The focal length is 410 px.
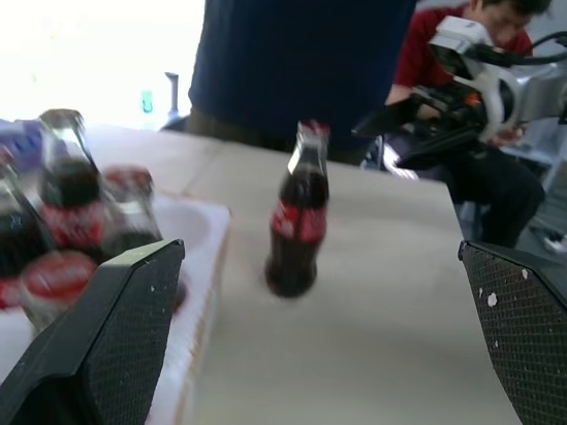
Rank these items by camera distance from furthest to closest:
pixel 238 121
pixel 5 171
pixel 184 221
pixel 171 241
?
pixel 238 121, pixel 184 221, pixel 5 171, pixel 171 241

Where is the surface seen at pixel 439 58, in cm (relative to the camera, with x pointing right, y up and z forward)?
(15.2, 15.1, 39.7)

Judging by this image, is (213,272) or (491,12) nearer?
(213,272)

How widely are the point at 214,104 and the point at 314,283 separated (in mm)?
525

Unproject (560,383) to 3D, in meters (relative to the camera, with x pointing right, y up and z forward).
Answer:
(0.045, -0.028, 0.065)

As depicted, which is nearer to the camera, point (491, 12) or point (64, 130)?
point (64, 130)

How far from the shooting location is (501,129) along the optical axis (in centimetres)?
37.8

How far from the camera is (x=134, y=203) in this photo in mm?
230

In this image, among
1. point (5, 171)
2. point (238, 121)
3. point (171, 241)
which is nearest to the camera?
point (171, 241)

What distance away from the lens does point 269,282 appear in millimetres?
418

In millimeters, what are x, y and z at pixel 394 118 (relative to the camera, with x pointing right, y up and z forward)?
(114, 97, 421)

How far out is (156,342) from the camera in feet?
0.273

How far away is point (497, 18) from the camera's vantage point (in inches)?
42.54

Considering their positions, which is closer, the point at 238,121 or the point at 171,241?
the point at 171,241

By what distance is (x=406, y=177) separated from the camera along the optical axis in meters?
0.760

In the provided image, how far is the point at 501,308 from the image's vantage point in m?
0.083

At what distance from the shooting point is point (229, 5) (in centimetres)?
76.2

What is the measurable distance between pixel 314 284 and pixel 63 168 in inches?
10.50

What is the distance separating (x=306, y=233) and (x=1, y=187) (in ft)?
0.752

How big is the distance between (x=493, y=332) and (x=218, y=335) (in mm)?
312

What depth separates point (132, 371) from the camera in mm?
70

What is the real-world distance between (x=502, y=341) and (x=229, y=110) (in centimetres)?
79.7
